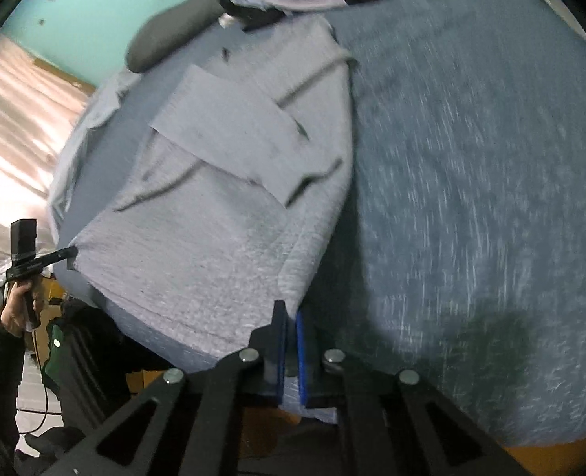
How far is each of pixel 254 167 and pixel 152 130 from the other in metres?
0.407

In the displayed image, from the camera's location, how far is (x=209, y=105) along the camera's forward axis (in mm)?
403

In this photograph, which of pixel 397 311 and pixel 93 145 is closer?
pixel 397 311

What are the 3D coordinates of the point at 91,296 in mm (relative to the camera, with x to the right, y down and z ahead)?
(-515, 143, 445)

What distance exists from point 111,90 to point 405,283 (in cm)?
161.9

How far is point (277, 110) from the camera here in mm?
312

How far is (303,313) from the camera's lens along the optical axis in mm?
115

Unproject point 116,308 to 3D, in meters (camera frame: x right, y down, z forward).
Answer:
(-0.354, 0.139, 0.375)

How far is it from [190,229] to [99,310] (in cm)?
38.1

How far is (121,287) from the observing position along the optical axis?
0.343 metres

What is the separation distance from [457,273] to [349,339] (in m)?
0.105

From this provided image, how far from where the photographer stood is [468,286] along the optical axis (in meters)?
0.152

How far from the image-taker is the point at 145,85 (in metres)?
0.794

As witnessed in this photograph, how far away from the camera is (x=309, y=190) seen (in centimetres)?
25.5

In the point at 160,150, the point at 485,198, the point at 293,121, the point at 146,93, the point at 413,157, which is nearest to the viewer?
the point at 485,198

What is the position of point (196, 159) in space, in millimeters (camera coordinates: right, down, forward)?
(-159, -131, 365)

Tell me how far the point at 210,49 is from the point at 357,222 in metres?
0.786

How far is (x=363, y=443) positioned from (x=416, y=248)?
6.82 inches

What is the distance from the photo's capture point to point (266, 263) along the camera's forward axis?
0.244 m

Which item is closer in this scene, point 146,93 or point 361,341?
point 361,341

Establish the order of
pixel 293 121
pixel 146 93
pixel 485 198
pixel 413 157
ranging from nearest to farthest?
1. pixel 485 198
2. pixel 413 157
3. pixel 293 121
4. pixel 146 93

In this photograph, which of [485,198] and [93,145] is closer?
[485,198]

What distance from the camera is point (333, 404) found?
0.221 ft
